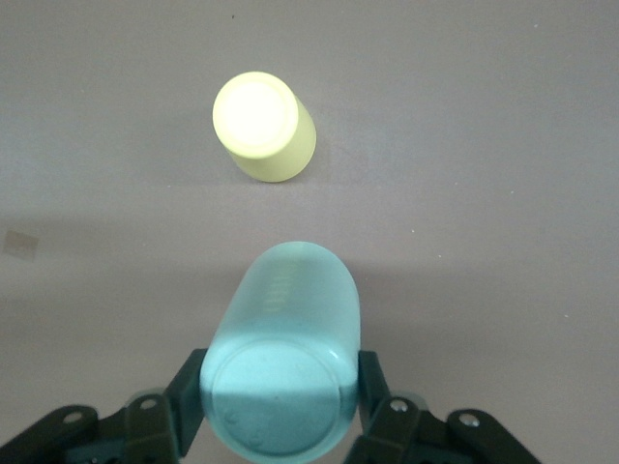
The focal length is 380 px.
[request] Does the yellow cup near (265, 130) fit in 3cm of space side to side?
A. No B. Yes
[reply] A. No
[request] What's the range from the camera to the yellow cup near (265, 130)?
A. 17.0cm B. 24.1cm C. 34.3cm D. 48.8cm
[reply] B. 24.1cm
